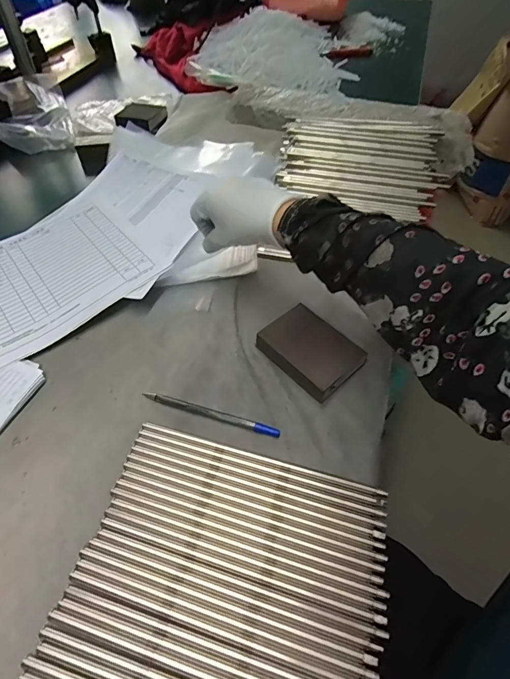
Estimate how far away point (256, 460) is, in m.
0.350
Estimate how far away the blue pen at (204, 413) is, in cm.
38.1
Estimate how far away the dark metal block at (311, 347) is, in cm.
41.0
